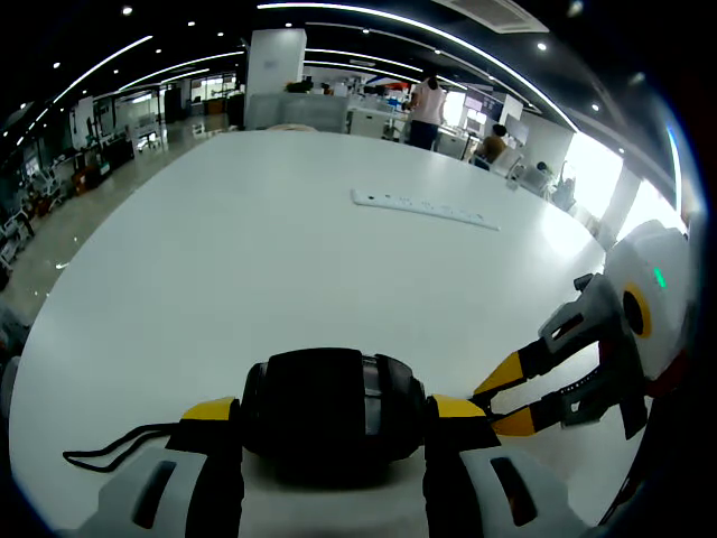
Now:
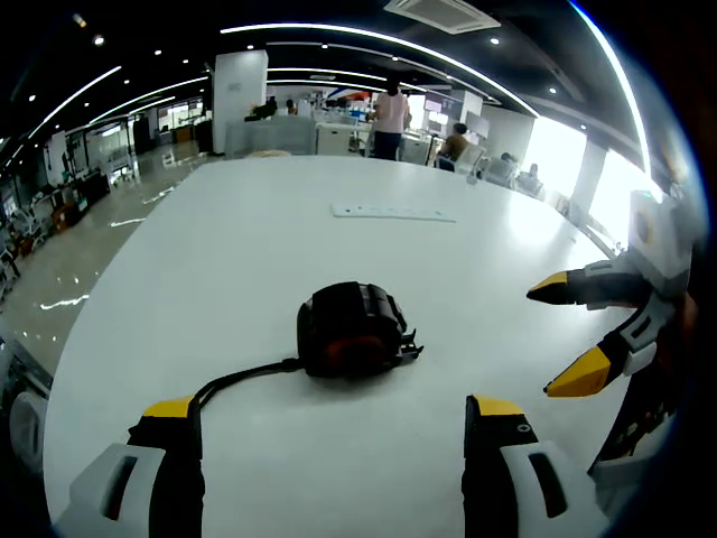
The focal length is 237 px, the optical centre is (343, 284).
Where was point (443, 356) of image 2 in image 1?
hidden
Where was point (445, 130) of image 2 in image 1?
[483, 130]
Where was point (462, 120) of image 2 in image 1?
[501, 122]
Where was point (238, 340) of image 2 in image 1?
[188, 367]
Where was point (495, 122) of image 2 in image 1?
[534, 130]
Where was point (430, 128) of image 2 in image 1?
[468, 126]
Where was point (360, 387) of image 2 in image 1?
[340, 468]
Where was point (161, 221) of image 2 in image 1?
[154, 193]
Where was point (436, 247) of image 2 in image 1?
[475, 260]
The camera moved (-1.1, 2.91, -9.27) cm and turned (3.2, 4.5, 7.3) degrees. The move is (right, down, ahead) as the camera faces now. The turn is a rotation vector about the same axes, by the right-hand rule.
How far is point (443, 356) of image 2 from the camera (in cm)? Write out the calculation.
In image 1: hidden, so can't triangulate
Depth by eye ≈ 23.7 cm
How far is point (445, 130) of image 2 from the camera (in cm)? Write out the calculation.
In image 1: (483, 130)
Lens distortion: too large to triangulate
Depth by eye ≈ 329.6 cm
